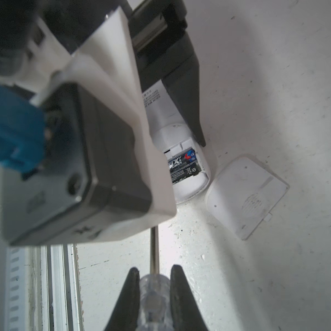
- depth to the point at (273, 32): 18 cm
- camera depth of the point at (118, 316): 6 cm
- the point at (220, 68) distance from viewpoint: 19 cm
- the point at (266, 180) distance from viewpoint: 14 cm
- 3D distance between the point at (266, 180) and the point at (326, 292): 7 cm
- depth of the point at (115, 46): 8 cm
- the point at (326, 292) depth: 12 cm
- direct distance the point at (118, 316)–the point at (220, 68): 20 cm
